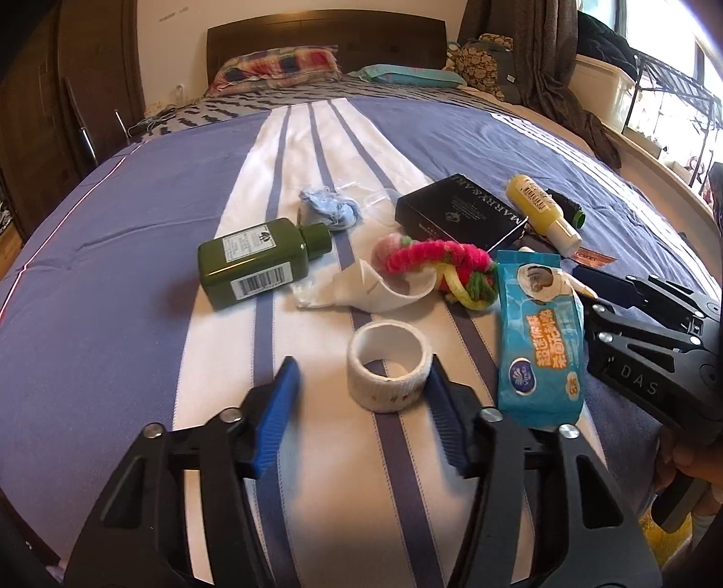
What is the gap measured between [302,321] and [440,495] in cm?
10.5

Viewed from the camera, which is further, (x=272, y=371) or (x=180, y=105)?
(x=180, y=105)

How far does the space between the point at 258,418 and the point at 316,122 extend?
0.502 m

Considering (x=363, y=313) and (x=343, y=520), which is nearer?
(x=343, y=520)

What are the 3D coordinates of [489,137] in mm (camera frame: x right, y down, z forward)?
(241, -295, 433)

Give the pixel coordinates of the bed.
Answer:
(113, 235)

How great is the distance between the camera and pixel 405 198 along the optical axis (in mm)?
180

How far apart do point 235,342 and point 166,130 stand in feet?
2.951

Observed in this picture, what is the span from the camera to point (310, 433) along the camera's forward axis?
102 millimetres

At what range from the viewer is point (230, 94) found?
0.951 m

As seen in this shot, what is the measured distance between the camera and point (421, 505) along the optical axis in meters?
0.080

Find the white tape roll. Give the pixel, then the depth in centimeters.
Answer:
(388, 367), 12.3 centimeters

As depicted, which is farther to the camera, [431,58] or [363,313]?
[431,58]

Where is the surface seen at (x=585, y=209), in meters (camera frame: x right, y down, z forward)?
(0.278, -0.103, 0.254)

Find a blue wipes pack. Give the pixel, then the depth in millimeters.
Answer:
[537,335], 106 millimeters

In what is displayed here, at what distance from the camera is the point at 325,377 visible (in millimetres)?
121

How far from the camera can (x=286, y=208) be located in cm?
22.2

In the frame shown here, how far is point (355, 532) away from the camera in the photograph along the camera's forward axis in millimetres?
74

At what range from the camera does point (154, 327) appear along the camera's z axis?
0.134 metres

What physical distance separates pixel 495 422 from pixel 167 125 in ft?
3.668
